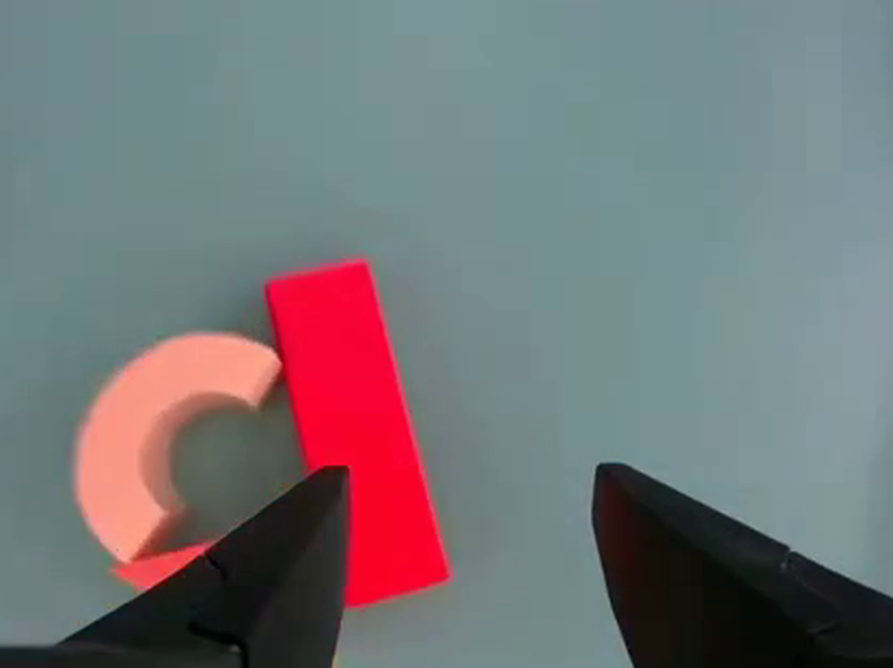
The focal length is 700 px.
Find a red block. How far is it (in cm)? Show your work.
Pixel: (324, 300)
Edge pixels: (313, 270), (398, 596)
Apparent size = √((398 − 313)² + (596 − 270)²) = 337 px
True size ≈ 8.8 cm
Distance from the camera = focal length × true size / apparent size = 700 × 8.8 / 337 = 18.3 cm
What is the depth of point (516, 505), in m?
0.20
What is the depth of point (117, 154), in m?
0.20
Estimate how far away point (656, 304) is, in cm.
21.1
